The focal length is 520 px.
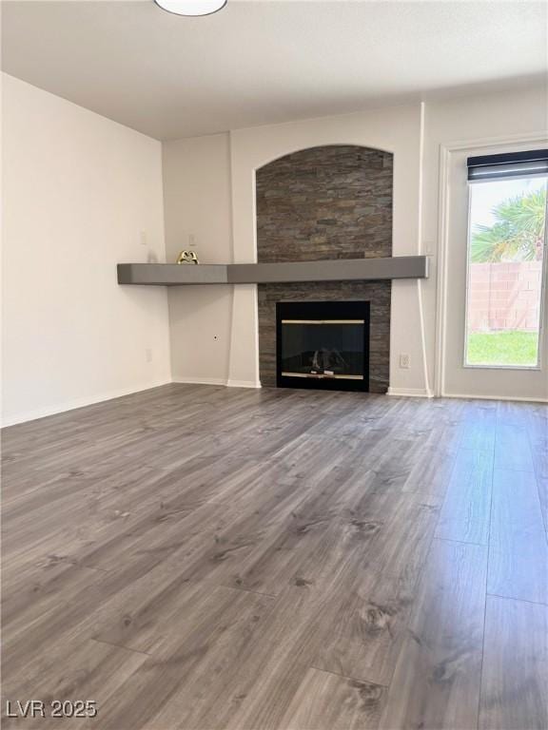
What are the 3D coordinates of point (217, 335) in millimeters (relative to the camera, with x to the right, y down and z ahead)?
(-597, -316, 5453)

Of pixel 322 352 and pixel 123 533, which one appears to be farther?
pixel 322 352

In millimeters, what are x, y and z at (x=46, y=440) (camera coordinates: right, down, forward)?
(-1487, 494, 3377)

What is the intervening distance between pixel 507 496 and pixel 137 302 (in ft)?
12.9

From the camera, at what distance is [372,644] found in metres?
1.34

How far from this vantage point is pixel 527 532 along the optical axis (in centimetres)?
197

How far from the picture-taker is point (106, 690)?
1200 mm

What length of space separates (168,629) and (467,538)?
1134 mm

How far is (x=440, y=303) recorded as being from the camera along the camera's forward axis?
4.55 metres

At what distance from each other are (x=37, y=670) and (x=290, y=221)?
4358mm

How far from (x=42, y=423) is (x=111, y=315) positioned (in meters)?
1.33

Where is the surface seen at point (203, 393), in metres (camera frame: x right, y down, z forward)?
(-0.69, 0.27, 5.03)

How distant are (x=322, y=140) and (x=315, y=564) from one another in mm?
4064

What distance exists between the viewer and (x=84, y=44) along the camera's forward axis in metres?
3.28

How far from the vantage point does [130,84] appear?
3.90 metres

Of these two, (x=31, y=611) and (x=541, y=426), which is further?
(x=541, y=426)

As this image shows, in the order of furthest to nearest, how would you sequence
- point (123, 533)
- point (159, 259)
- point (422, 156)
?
1. point (159, 259)
2. point (422, 156)
3. point (123, 533)

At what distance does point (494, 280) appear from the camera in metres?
4.44

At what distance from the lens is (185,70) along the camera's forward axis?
145 inches

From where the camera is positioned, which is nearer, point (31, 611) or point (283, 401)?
point (31, 611)

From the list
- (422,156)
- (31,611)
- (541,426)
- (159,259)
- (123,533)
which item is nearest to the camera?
(31,611)

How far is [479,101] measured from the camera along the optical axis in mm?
4273

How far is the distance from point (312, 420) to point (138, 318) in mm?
2327
